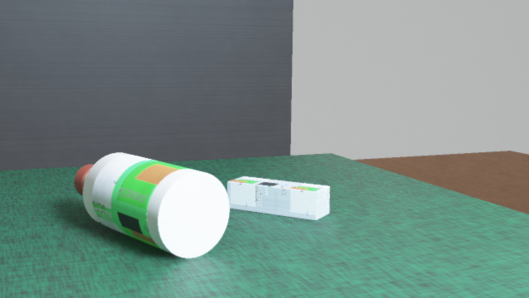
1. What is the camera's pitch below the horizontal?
Roughly 8°.
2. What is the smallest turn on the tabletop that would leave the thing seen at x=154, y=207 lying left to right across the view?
Roughly 49°.
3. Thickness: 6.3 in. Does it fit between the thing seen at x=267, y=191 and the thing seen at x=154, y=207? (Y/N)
N.
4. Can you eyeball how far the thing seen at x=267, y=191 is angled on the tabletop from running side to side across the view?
Roughly 28°.
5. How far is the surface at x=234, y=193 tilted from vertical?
Roughly 0°.
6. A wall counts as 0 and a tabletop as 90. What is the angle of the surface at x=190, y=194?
Roughly 0°.
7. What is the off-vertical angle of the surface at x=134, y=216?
Roughly 5°.
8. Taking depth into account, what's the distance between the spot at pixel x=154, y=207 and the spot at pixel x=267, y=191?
Roughly 6.7 in.
